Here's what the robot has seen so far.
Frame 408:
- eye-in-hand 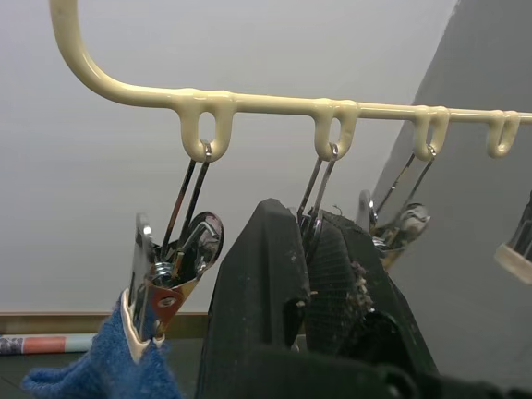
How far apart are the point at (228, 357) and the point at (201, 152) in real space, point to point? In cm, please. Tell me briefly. roughly 7 cm
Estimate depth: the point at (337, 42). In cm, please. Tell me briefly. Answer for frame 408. Looks like 69 cm.
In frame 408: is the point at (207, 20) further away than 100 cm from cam Nope
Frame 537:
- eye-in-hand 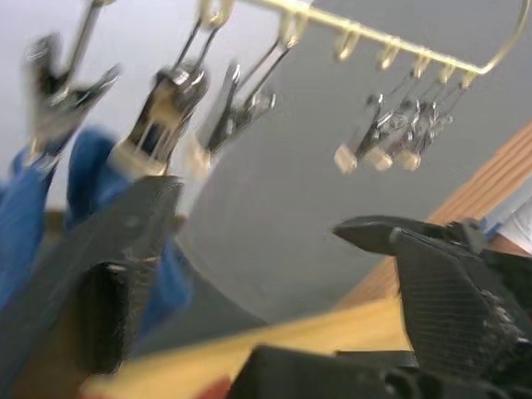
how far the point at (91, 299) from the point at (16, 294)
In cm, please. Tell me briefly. It's about 1 cm.
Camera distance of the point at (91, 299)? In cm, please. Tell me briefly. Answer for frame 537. The camera is 6 cm from the point at (91, 299).
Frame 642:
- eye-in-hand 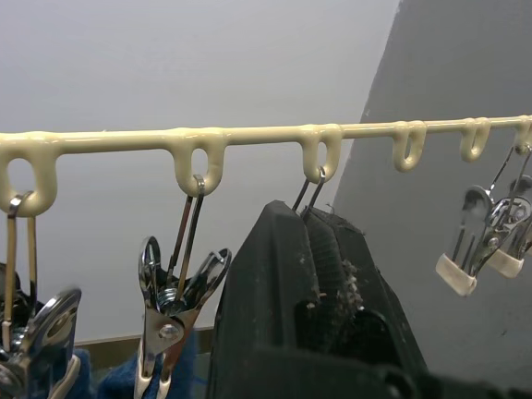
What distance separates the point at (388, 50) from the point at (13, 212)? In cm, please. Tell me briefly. I get 83 cm.
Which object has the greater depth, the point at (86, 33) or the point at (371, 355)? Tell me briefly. The point at (86, 33), it's more distant.
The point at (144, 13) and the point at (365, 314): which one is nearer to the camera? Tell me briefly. The point at (365, 314).
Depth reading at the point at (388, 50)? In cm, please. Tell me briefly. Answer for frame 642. 79 cm or so.
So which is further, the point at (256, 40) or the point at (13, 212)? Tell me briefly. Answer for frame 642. My answer is the point at (256, 40).
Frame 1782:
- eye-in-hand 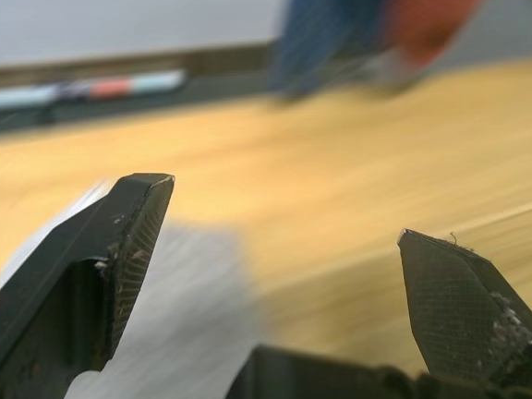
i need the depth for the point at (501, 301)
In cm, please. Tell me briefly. Around 7 cm.
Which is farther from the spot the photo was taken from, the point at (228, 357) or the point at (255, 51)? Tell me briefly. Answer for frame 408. It's the point at (255, 51).
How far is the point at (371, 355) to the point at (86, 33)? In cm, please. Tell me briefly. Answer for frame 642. Looks like 67 cm.
